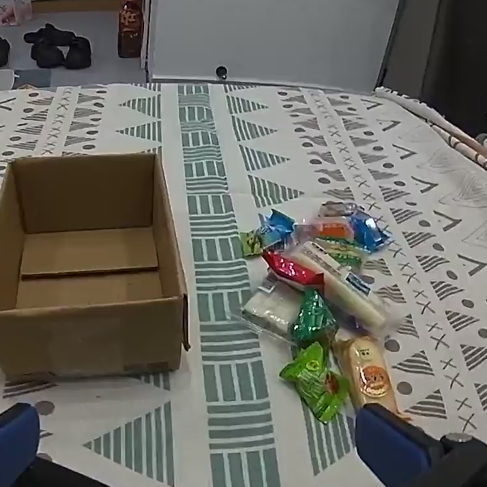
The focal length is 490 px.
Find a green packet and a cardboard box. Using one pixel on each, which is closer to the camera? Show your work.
Green packet: at (321, 387), depth ≈ 39.1 cm
Cardboard box: at (81, 284), depth ≈ 46.2 cm
Depths: 39.1 < 46.2
Closer: green packet
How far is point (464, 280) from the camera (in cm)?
51.9
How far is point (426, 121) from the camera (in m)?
0.790
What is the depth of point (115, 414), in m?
0.379
